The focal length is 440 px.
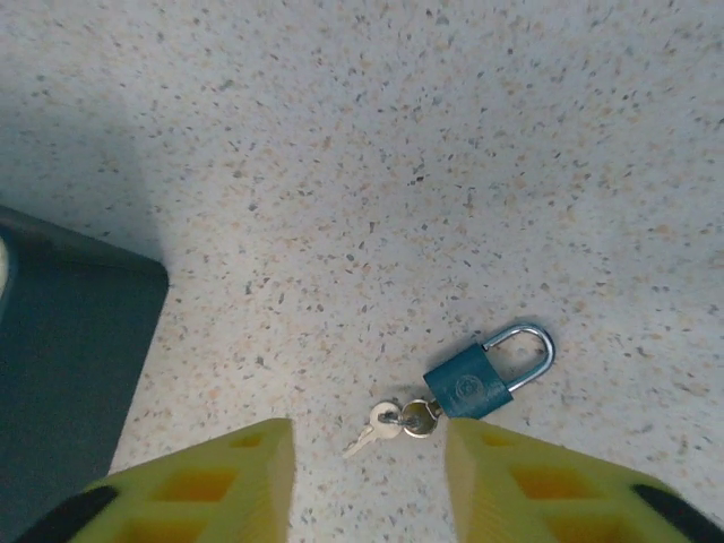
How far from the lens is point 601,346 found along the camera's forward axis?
16.3 centimetres

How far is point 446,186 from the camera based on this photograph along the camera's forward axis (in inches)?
7.10

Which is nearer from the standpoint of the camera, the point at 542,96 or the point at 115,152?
the point at 542,96

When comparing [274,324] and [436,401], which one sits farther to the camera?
[274,324]

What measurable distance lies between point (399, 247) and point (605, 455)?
0.109m

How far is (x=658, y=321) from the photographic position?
0.159 metres

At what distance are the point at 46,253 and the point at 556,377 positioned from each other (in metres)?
0.182

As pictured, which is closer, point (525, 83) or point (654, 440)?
point (654, 440)

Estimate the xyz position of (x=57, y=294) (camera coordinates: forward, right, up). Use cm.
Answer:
(14.7, -10.3, -0.6)

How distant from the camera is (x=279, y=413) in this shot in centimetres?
18.7

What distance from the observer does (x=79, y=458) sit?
0.595 feet

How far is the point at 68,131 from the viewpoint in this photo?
0.734ft

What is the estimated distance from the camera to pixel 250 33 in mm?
206

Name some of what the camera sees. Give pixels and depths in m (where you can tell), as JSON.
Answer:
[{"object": "ring", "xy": [419, 417]}, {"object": "speckled table", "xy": [341, 136], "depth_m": 0.192}, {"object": "padlock", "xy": [470, 386], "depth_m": 0.162}, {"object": "small silver key", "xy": [372, 430], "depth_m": 0.178}]

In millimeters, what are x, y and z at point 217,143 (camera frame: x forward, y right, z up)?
(205, -68, 62)

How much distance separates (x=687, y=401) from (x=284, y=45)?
218 mm

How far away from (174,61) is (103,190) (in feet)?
0.236

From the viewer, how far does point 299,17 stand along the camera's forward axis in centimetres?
20.1
